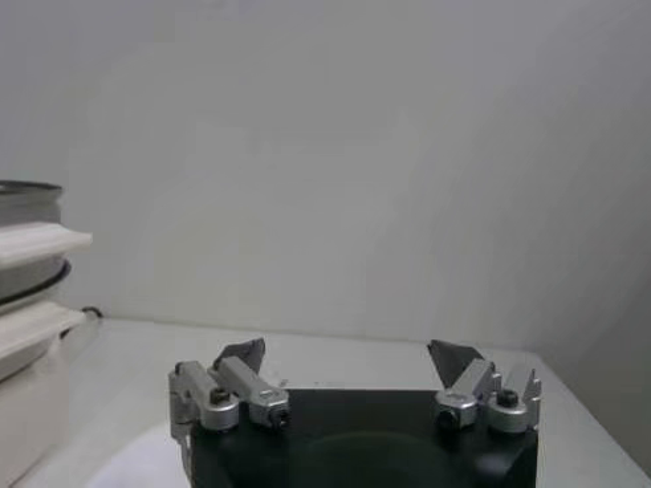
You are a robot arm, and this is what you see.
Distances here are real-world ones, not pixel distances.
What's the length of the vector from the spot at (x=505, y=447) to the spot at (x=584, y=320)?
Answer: Around 579 mm, point to point.
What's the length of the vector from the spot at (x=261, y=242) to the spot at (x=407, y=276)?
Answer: Around 219 mm, point to point.
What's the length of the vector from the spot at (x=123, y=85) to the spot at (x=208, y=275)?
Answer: Around 303 mm, point to point.
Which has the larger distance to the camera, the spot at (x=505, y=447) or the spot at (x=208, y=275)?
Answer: The spot at (x=208, y=275), it's more distant.
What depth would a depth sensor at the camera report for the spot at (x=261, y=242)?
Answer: Roughly 641 mm from the viewpoint.
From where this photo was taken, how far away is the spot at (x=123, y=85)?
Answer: Around 632 mm.
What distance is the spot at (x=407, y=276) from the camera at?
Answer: Its depth is about 629 mm.
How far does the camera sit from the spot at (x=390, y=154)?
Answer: It's roughly 600 mm from the lens.
